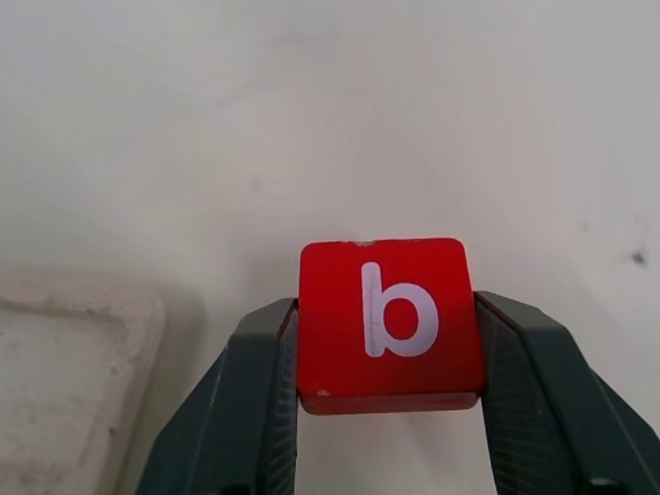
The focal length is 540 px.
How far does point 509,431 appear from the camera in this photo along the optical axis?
7.6 centimetres

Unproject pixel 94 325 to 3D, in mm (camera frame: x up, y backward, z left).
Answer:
(-18, -127, 55)

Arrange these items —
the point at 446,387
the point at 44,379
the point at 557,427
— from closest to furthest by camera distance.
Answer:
the point at 557,427 → the point at 446,387 → the point at 44,379

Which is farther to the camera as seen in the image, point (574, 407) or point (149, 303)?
point (149, 303)

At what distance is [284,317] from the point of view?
89 millimetres

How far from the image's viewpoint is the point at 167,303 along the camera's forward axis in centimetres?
13.0

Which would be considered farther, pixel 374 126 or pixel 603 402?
pixel 374 126

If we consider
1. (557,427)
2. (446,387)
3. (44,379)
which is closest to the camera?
(557,427)

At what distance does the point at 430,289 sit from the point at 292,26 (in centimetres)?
11.8

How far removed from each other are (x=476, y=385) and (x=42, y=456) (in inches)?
3.55

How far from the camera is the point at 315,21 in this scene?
0.18m

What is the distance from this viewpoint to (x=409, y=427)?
0.11 metres

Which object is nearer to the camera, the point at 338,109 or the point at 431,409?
the point at 431,409

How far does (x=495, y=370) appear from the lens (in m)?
0.08

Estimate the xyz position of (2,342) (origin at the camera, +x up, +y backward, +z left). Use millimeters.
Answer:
(-22, -127, 76)

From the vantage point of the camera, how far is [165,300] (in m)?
0.13

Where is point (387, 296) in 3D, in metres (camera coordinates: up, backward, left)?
(-0.009, -0.098, -0.011)

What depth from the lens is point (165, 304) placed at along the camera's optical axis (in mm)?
129

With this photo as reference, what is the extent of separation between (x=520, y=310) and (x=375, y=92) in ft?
0.32

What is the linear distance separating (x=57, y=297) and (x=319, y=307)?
70 mm

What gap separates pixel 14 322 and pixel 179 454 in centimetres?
8.9

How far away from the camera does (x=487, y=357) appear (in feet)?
0.29
